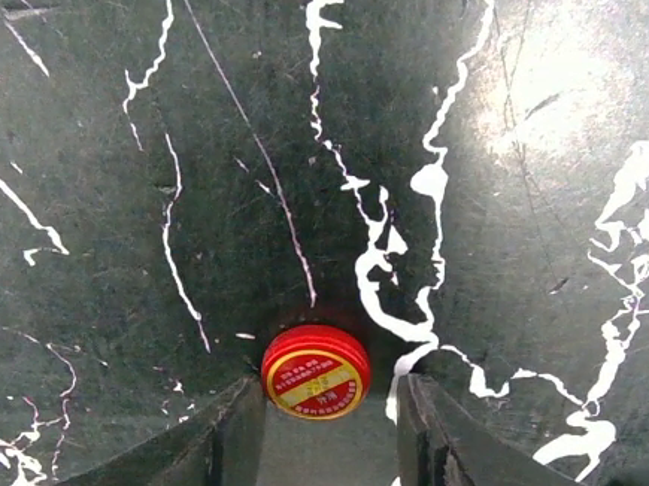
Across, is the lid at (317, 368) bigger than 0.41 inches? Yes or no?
Yes.
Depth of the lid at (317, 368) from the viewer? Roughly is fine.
5 inches.
